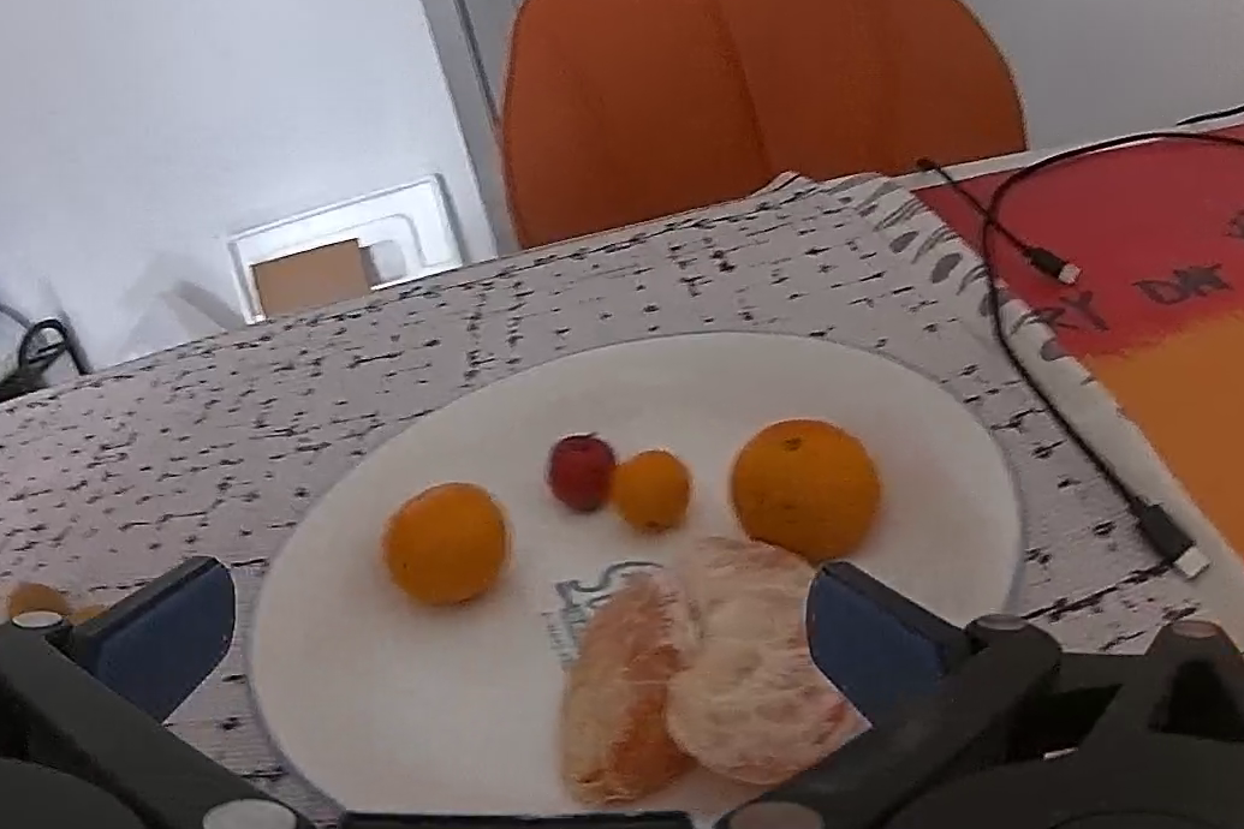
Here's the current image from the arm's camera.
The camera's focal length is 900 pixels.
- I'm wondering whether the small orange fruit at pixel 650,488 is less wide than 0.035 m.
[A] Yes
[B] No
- A
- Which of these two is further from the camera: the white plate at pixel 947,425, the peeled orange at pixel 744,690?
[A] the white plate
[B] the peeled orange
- A
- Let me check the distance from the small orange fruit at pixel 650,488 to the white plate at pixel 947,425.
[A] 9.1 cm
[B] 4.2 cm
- A
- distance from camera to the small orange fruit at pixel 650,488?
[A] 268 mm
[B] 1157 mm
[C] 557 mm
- A
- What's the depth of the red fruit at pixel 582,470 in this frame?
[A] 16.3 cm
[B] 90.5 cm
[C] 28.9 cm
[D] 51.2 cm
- C
